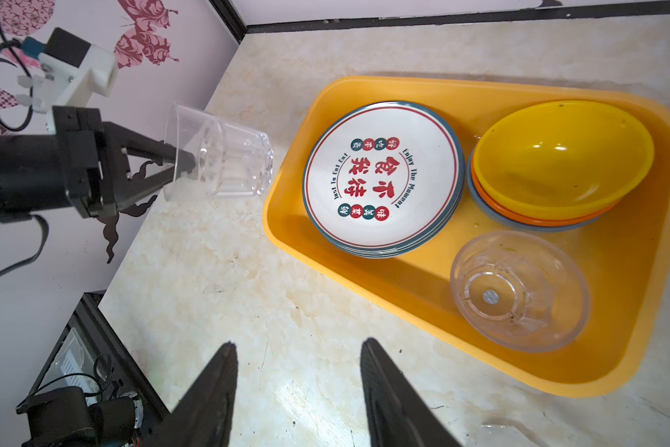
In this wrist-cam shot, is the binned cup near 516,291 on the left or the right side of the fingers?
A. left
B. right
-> B.
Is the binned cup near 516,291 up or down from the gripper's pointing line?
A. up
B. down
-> B.
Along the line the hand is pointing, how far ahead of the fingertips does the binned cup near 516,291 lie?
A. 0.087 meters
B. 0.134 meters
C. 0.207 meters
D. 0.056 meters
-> B.
